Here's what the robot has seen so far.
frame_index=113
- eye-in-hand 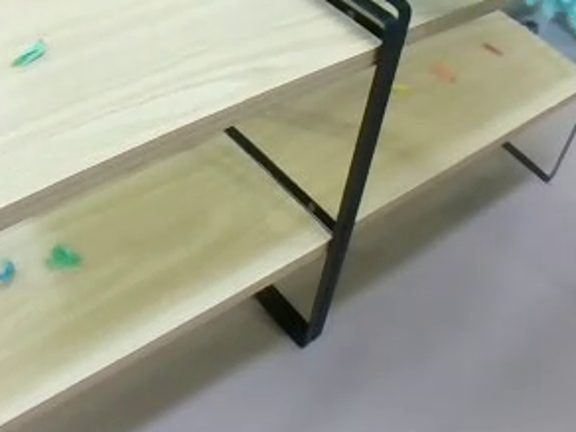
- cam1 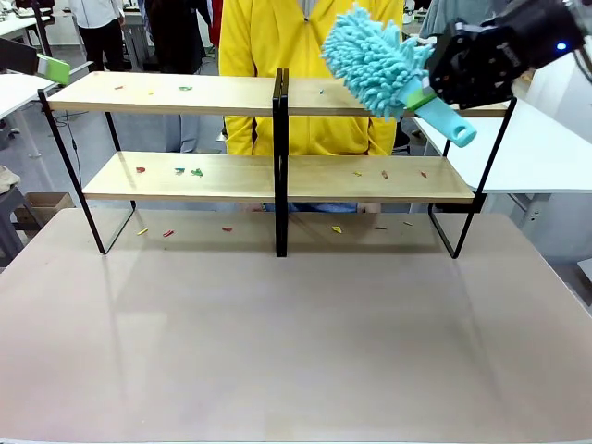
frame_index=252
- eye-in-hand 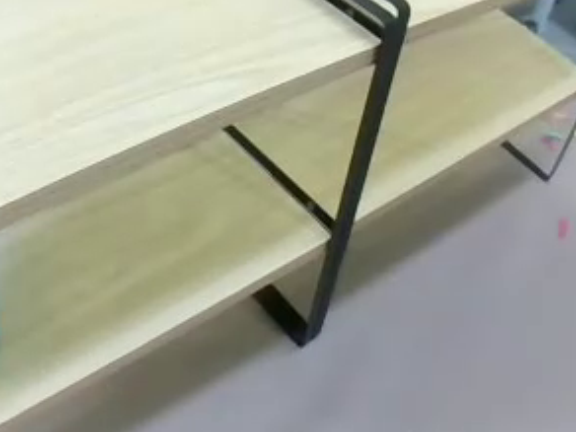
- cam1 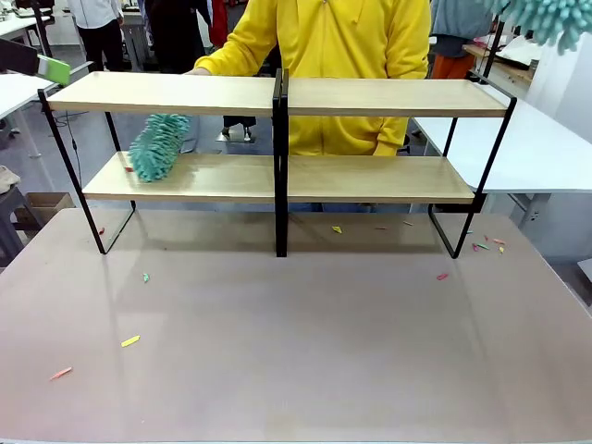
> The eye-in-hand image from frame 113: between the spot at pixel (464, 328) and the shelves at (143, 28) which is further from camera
spot at pixel (464, 328)
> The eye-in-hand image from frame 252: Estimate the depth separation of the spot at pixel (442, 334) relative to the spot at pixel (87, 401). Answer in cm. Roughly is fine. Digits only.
10
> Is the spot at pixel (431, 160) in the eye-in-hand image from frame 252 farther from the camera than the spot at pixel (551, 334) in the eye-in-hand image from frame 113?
no
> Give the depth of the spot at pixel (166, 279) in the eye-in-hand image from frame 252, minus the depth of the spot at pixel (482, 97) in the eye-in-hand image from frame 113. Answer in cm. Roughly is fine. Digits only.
-19
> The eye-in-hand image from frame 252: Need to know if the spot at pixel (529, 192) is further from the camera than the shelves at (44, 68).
yes
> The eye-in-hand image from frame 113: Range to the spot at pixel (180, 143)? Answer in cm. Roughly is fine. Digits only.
36
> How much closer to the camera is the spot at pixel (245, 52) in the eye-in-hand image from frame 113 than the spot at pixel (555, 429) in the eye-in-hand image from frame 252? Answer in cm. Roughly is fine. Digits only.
25
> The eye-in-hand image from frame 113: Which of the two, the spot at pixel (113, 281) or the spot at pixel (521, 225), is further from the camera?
spot at pixel (521, 225)
